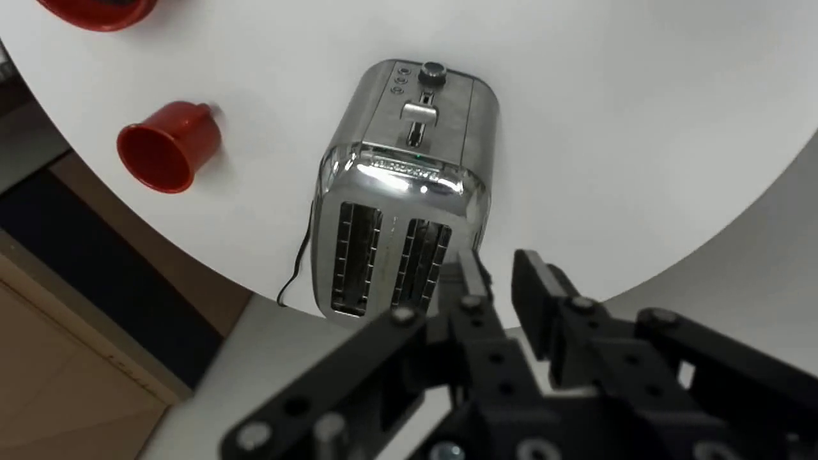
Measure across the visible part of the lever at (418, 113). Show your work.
Real size ≈ 3.0 cm
Endpoints: (401, 110), (436, 116)
Size in the image = sqrt((436 - 401)^2 + (116 - 110)^2) = 36 px
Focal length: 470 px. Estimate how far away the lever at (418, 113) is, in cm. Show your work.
Depth = focal length * real size / size in the image = 470 * 3.0 / 36 = 39.2 cm
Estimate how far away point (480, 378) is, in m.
0.09
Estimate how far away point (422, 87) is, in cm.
43.2
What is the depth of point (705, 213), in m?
0.53
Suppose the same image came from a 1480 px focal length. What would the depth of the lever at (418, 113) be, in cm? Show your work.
Depth = focal length * real size / size in the image = 1480 * 3.0 / 36 = 123.3 cm
